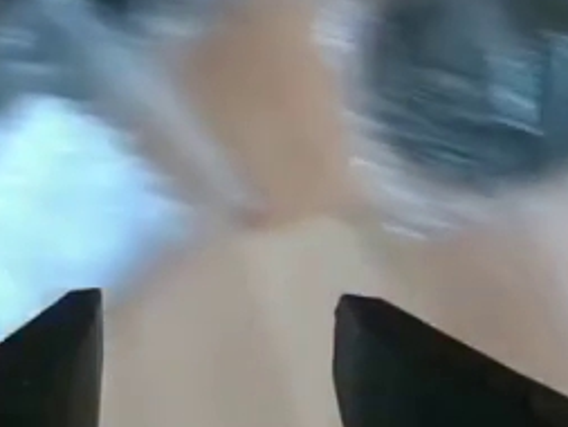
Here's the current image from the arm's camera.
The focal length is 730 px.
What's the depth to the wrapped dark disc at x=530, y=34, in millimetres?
roughly 224 mm
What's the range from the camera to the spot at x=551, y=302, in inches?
roughly 8.9 in
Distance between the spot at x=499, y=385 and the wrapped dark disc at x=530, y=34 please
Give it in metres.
roughly 0.167 m
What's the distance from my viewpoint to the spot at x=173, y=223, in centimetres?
roughly 21.4 cm
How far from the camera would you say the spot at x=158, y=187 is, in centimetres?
roughly 21.2 cm
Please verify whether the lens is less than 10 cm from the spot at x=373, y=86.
no
